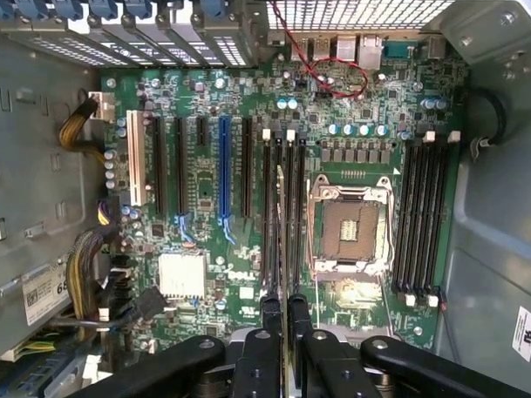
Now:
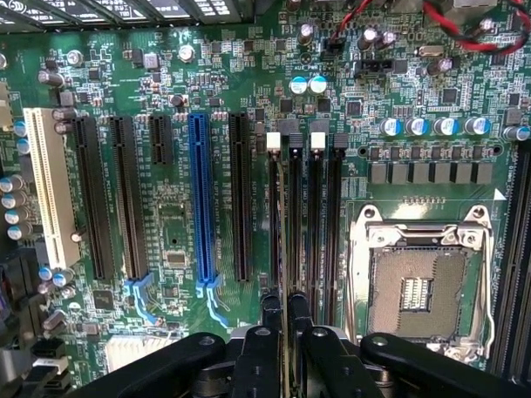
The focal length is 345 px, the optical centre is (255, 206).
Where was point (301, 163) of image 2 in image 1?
[282, 148]
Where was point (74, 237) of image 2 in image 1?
[147, 187]
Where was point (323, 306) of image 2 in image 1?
[294, 236]
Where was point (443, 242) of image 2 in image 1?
[364, 198]
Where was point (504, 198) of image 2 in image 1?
[399, 173]
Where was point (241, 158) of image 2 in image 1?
[248, 144]
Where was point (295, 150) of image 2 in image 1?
[278, 140]
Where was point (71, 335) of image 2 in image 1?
[134, 253]
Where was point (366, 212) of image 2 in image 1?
[320, 178]
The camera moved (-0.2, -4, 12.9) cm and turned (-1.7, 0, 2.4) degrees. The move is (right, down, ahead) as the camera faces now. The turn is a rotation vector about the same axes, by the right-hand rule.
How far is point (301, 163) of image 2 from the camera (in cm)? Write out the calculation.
In image 1: (282, 148)
Lens distortion: small
Without the rotation = (282, 148) rotated by (1.7, 0, -2.4) degrees = (279, 136)
Parallax in y = 136 − 163 = -27 px
Pixels from centre = 136 − 206 = -70 px
Depth = (focal length × move down − pixels from centre × move ahead) / parallax = (345 × (-4) − (-70) × 12.9) / (-27) = (-1380 − (-903)) / (-27) = -477 / (-27) = 17.7 cm
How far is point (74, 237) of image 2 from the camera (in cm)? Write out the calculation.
In image 1: (147, 187)
Lens distortion: small
Without the rotation = (147, 187) rotated by (1.7, 0, -2.4) degrees = (146, 181)
Parallax in x = 146 − 74 = 72 px
Pixels from centre = 146 − 255 = -109 px
Depth = (focal length × move right − pixels from centre × move ahead) / parallax = (345 × (-0.2) − (-109) × 12.9) / 72 = (-69 − (-1406.1)) / 72 = 1337.1 / 72 = 18.6 cm
